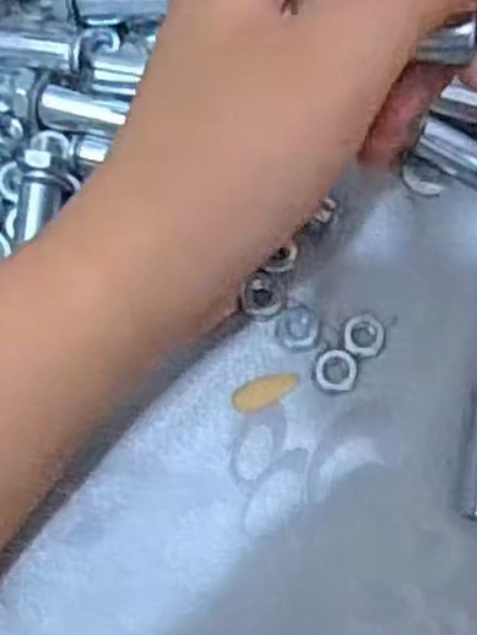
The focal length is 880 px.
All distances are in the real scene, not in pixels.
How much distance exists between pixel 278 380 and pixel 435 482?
0.184ft

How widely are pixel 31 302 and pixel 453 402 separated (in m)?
0.14

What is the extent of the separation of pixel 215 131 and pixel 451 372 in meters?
0.12

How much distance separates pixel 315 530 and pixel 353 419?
0.116ft

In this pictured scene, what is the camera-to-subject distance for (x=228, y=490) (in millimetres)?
257

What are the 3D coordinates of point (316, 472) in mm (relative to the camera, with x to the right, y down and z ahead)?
(24, 46, 260)

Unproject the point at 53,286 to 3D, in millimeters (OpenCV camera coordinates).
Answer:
(-38, -6, 185)

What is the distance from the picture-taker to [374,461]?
0.26m

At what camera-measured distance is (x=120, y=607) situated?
9.93 inches

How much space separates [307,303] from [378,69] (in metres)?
0.11

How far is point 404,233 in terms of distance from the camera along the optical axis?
27.9 centimetres

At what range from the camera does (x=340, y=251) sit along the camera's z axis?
0.908 feet

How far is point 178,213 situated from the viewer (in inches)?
7.25

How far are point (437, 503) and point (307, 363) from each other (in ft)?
0.19

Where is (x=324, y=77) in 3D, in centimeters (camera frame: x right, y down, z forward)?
(1.6, -4.4, 17.2)

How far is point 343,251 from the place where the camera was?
27.7 cm

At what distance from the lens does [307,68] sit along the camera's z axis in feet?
0.57

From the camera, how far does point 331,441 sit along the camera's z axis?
263mm
